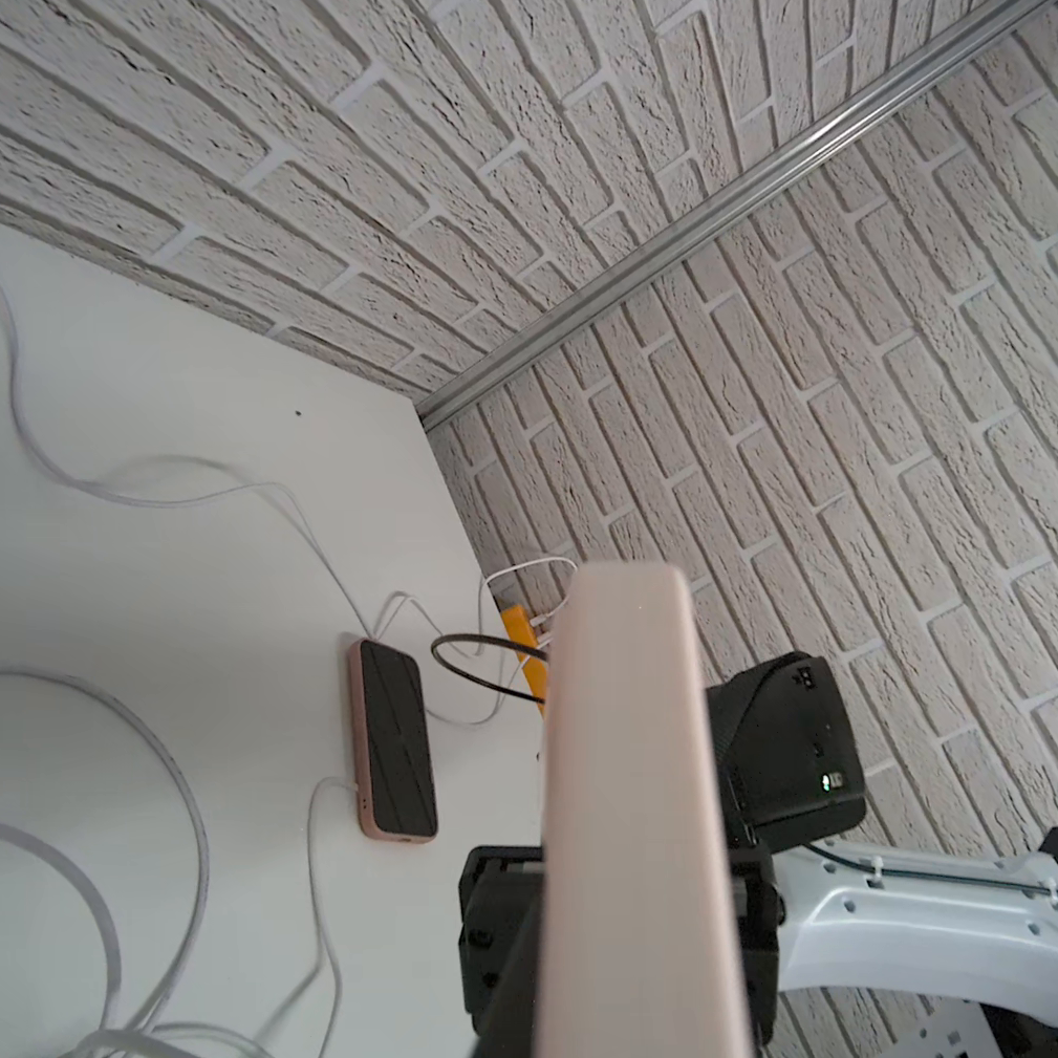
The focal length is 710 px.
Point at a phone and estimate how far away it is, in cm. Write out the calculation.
Location: (389, 712)
Endpoints: (383, 645), (399, 839)
Size in pixels = √((399 − 383)² + (839 − 645)²) = 195 px
True size ≈ 14.3 cm
Distance from the camera = focal length × true size ÷ size in pixels = 710 × 14.3 ÷ 195 = 52.1 cm
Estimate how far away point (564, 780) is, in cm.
6.9
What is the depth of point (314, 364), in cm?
71.7
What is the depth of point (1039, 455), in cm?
72.0
